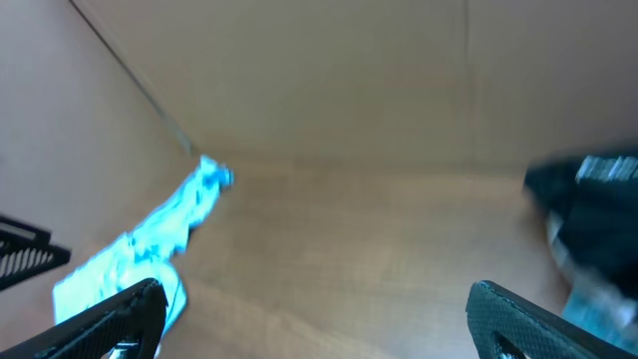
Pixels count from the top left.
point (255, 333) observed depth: 53.5 cm
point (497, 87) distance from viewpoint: 48.3 cm
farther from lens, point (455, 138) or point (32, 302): Point (32, 302)
